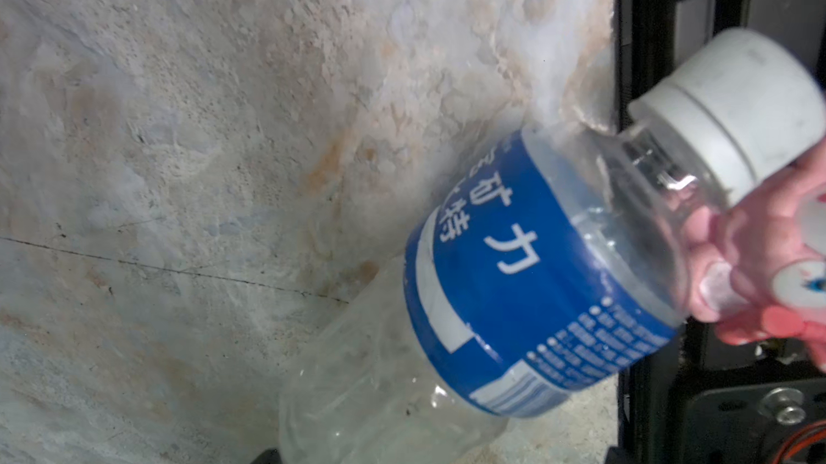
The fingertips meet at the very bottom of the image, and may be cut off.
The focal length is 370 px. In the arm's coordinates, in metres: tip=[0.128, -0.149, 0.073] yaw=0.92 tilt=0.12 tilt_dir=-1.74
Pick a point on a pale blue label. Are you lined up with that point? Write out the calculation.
Pale blue label: at (528, 323)
Going straight down, the gripper lands at: (460, 294)
Error right in the picture ~ 0.018 m
Error up in the picture ~ 0.038 m, after correcting for the viewing angle (in raw pixels, the point is below the landing spot)
Picture right, in the arm's axes = (cos(yaw), sin(yaw)) = (cos(0.92), sin(0.92)) = (0.606, 0.796)
Picture up, in the arm's axes = (-sin(yaw), cos(yaw)) = (-0.796, 0.606)
Move = error right * picture right + error up * picture up = 0.018 * (0.606, 0.796) + 0.038 * (-0.796, 0.606) = (-0.019, 0.037) m
Target = tip + move = (0.128, -0.149) + (-0.019, 0.037) = (0.109, -0.112) m
Length of the move = sqrt((-0.019)**2 + 0.037**2) = 0.042 m
Lined up (within 0.02 m)? 0.042 >= 0.02, so no
